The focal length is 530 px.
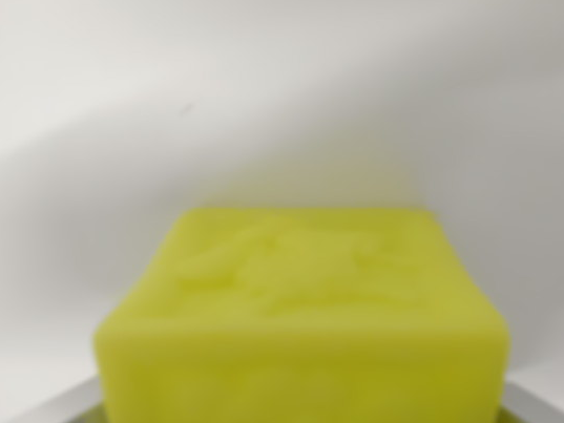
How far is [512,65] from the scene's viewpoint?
0.108 meters

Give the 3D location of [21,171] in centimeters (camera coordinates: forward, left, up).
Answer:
(12.0, 5.7, 0.9)

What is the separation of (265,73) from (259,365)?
0.063 meters

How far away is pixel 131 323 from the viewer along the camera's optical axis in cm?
7.3

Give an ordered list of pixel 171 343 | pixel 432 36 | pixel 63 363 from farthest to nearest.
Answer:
1. pixel 63 363
2. pixel 432 36
3. pixel 171 343

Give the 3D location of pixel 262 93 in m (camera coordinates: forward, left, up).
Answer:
(0.112, 0.004, 0.025)

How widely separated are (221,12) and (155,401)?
7.4 cm

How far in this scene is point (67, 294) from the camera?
12.9 cm

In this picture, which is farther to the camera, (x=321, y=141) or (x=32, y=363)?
(x=32, y=363)

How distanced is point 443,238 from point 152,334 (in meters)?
0.059

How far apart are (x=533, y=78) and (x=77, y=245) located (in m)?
0.106

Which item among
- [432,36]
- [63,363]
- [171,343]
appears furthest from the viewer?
[63,363]

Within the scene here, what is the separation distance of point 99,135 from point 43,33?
23mm

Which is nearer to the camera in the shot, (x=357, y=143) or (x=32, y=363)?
(x=357, y=143)

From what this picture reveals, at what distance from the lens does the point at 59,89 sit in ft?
0.376

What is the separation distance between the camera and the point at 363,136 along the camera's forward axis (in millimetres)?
114

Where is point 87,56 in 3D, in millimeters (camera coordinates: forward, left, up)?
(112, 40, 32)

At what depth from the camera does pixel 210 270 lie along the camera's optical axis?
85 mm

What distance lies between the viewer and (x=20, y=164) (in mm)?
120

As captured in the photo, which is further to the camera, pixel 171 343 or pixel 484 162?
pixel 484 162

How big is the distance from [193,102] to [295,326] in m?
0.061

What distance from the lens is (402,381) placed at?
73 millimetres

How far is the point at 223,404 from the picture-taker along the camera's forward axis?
0.074m
